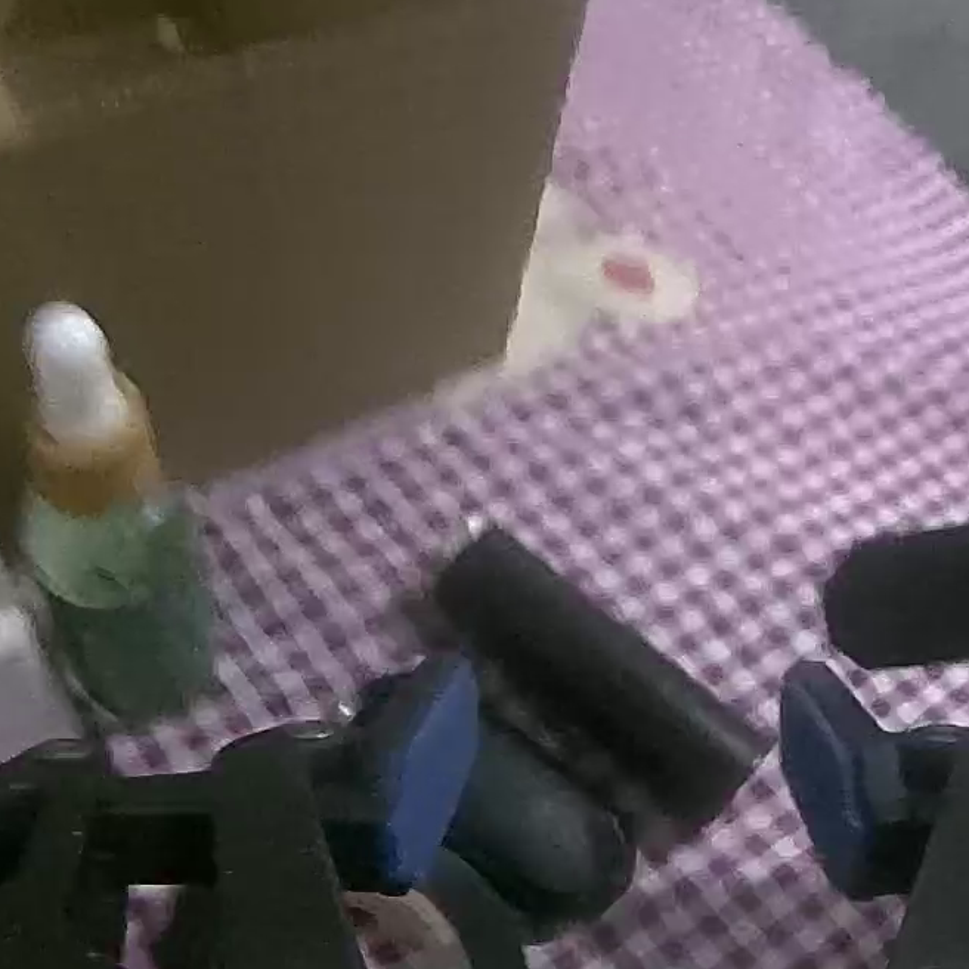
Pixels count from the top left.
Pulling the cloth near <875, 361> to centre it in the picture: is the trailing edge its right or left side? right
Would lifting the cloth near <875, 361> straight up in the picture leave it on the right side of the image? yes
